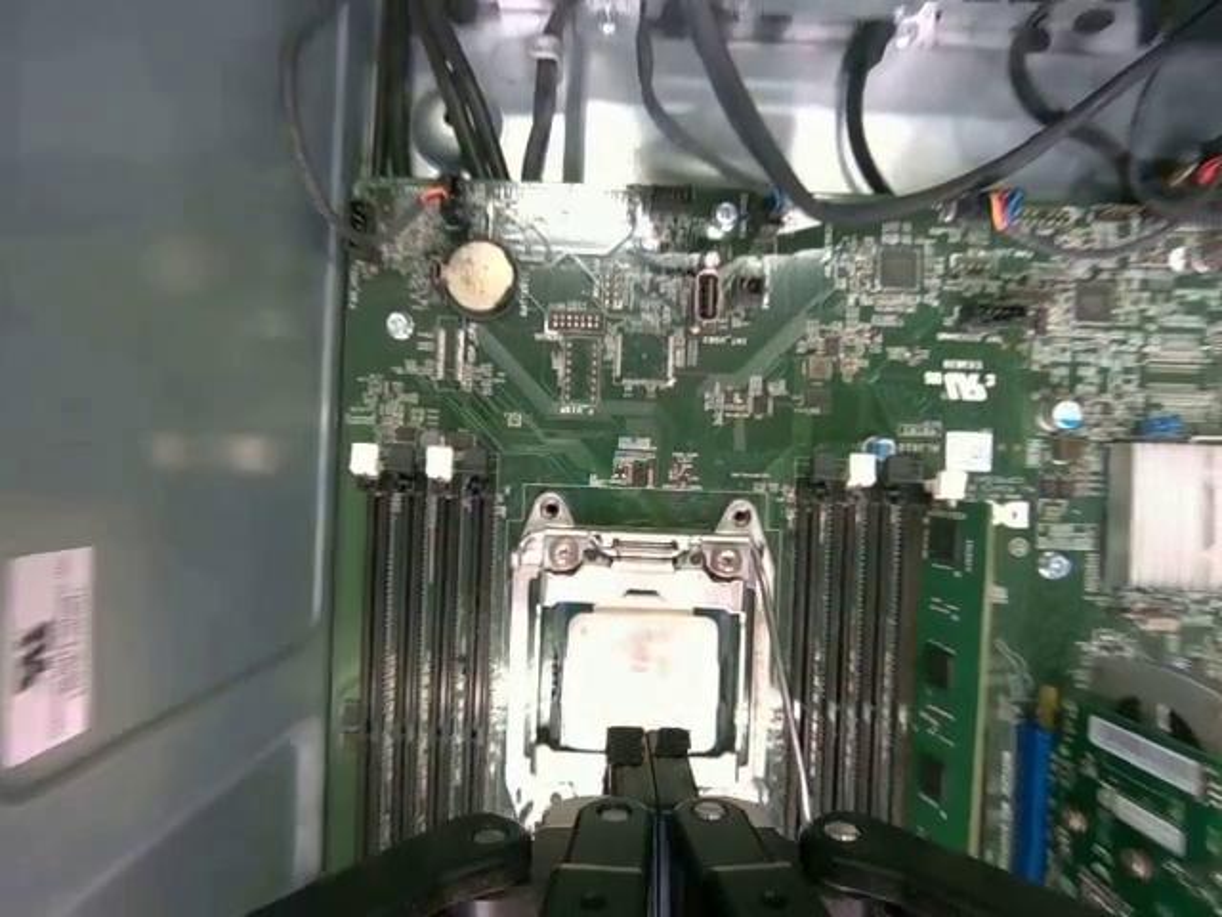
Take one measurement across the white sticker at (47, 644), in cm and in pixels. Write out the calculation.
Real size ≈ 3.0 cm
Edge pixels: (46, 750), (49, 553)
Size in the image = √((49 - 46)² + (750 - 553)²) = 197 px
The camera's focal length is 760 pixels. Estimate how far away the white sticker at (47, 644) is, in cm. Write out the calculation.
Distance from the camera = focal length × real size / size in the image = 760 × 3.0 / 197 = 11.6 cm
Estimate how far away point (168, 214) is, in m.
0.138
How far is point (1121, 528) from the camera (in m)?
0.215
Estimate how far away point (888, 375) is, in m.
0.222
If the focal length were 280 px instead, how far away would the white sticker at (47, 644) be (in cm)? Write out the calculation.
Distance from the camera = focal length × real size / size in the image = 280 × 3.0 / 197 = 4.3 cm
